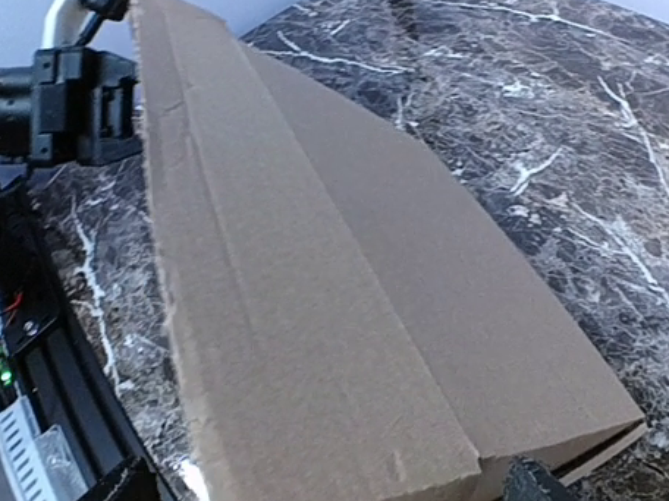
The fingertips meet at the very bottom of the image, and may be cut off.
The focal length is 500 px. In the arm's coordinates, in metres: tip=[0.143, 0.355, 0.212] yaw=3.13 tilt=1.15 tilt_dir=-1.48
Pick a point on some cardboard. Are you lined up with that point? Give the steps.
Cardboard: pixel (374, 353)
Spot straight below the gripper: (331, 488)
Offset right in the image ~ 0.010 m
Offset up in the image ~ 0.031 m
Image right, in the arm's axes = (cos(yaw), sin(yaw)) = (cos(3.13), sin(3.13)) = (-1.000, 0.012)
Image up, in the arm's axes = (-sin(yaw), cos(yaw)) = (-0.012, -1.000)
Move = offset right * image right + offset up * image up = 0.010 * (-1.000, 0.012) + 0.031 * (-0.012, -1.000) = (-0.010, -0.031) m
New position = tip + move = (0.143, 0.355) + (-0.010, -0.031) = (0.133, 0.324) m
Distance to move = sqrt((-0.010)**2 + (-0.031)**2) = 0.033 m
Lined up (within 0.02 m)? 0.033 >= 0.02, so no
